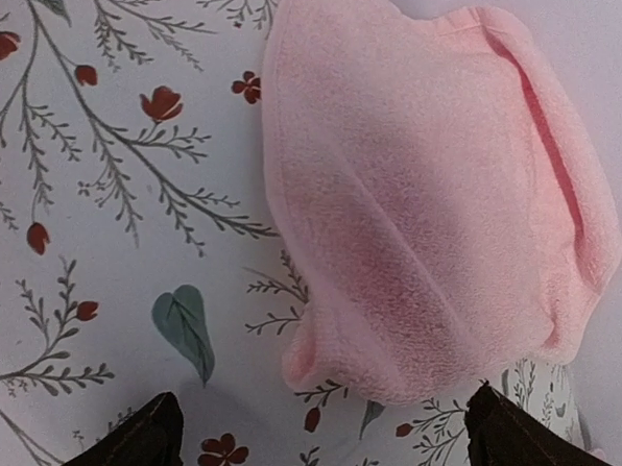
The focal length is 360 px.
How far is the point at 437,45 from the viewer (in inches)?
8.19

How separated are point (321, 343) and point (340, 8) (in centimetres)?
18.4

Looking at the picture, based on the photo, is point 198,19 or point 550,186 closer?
point 198,19

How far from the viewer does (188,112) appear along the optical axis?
0.404ft

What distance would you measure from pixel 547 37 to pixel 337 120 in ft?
0.510

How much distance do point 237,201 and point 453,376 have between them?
0.114m

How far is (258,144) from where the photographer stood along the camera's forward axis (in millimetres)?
136

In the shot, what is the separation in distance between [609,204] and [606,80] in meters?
0.082

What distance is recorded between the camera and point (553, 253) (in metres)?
0.210

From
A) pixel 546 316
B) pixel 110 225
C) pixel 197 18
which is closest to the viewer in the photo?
pixel 110 225

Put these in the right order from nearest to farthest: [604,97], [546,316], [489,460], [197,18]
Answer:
[489,460] < [197,18] < [604,97] < [546,316]

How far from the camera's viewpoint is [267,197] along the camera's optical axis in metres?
0.128

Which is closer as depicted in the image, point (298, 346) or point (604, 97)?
point (298, 346)

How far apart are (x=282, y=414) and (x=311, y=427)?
0.046 feet

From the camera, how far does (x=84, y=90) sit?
0.103 m

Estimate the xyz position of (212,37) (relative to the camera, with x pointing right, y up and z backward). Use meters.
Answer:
(-0.044, 0.085, -0.135)

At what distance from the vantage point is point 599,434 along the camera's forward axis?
0.844 ft

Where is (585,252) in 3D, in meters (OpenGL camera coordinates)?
(0.196, -0.014, -0.201)

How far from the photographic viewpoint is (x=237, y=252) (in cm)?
12.2

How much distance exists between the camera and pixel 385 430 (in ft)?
0.448

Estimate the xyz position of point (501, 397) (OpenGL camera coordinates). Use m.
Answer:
(0.050, -0.044, -0.078)

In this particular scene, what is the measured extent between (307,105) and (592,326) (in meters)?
0.290
